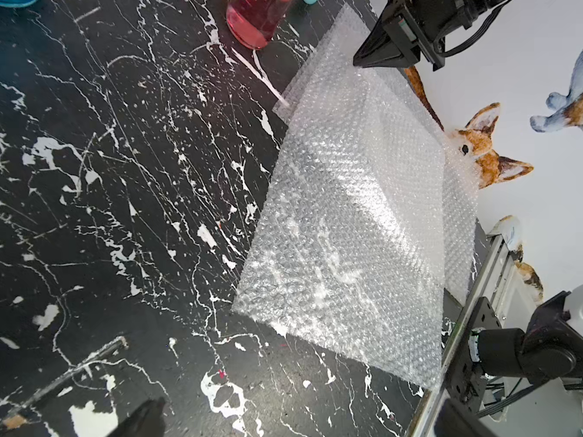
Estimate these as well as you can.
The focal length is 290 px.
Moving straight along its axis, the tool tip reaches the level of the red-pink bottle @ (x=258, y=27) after 31.4 centimetres.
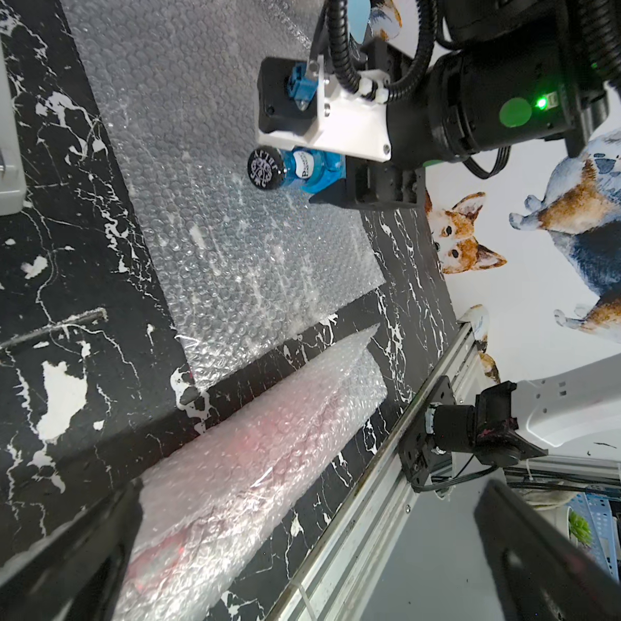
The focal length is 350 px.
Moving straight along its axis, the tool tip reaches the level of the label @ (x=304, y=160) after 19.9 centimetres.
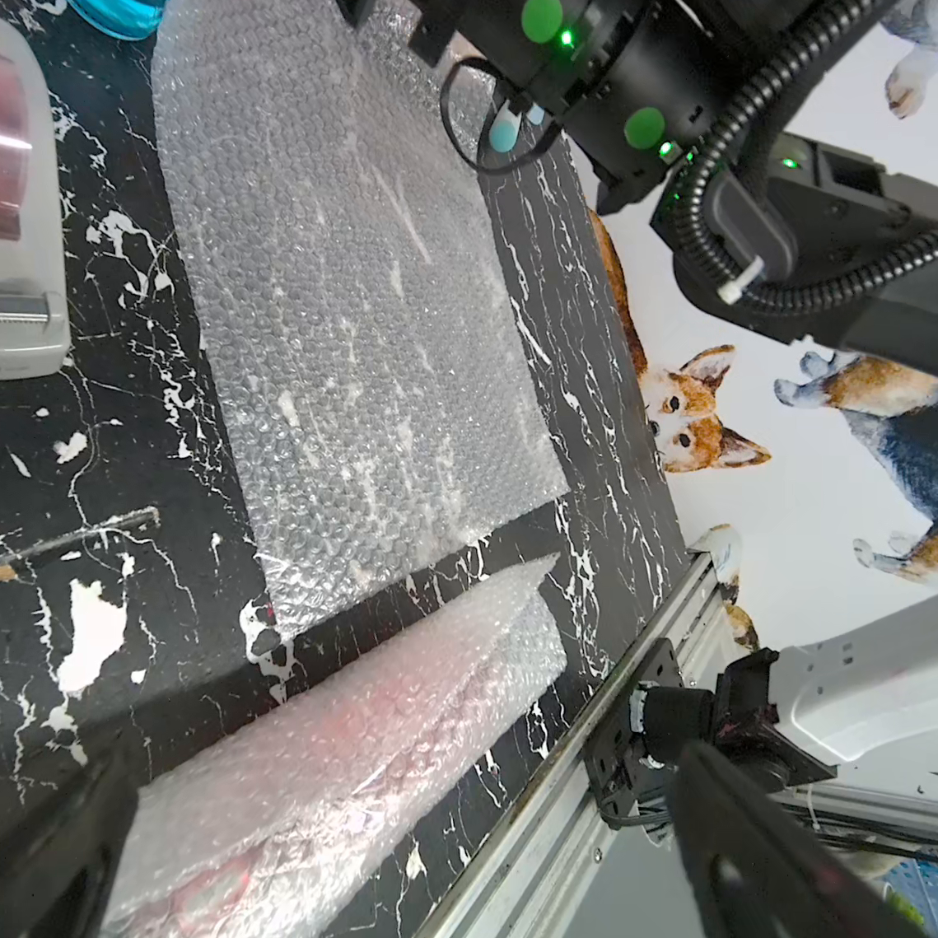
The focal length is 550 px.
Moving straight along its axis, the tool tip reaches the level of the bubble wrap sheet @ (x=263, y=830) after 6.1 centimetres.
